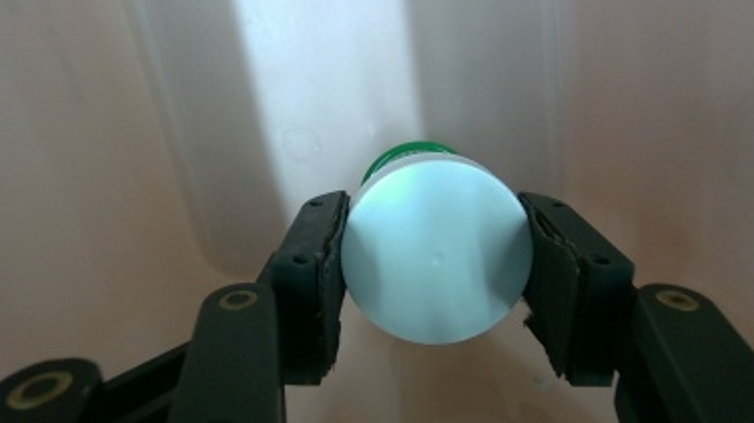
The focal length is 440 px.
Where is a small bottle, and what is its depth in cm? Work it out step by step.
Pixel: (438, 251)
Edge pixels: (352, 207), (522, 292)
Size in the image = √((522 − 352)² + (292 − 207)²) = 190 px
Physical size ≈ 3.9 cm
Depth = focal length × physical size ÷ size in the image = 440 × 3.9 ÷ 190 = 9.0 cm
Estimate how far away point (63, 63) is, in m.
0.146
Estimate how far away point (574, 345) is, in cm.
7.4
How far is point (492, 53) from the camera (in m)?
0.151
